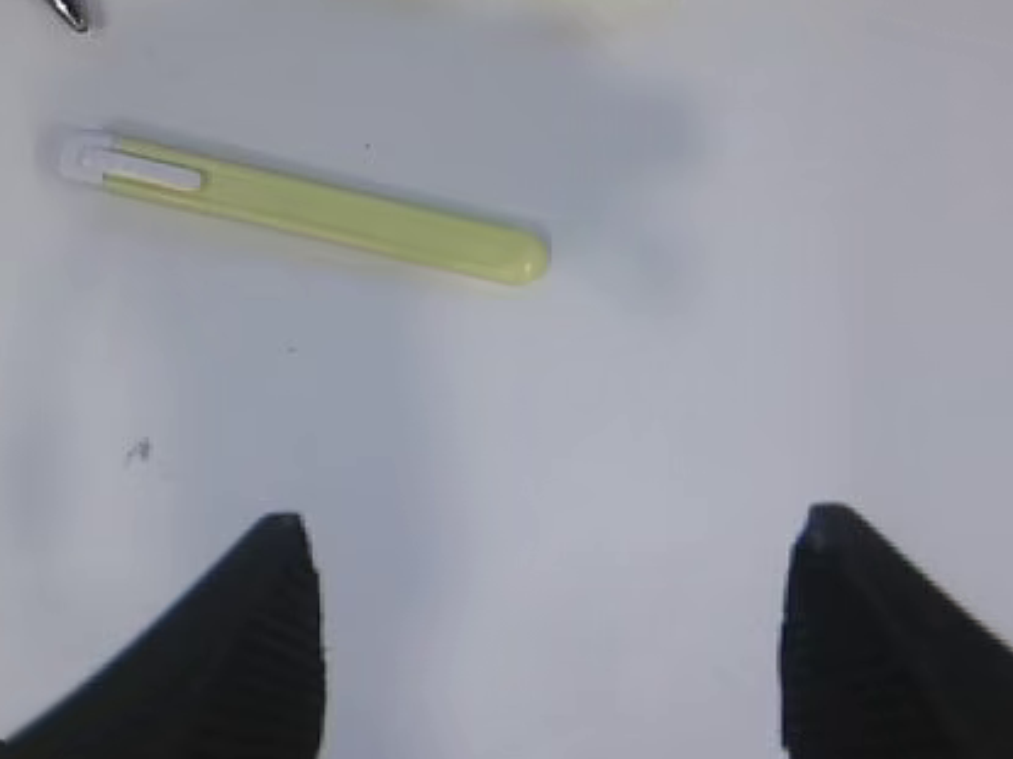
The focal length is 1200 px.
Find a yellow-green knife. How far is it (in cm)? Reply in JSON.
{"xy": [423, 235], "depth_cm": 31.8}
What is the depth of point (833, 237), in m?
0.327
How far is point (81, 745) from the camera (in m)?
0.077
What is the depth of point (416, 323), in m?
0.326
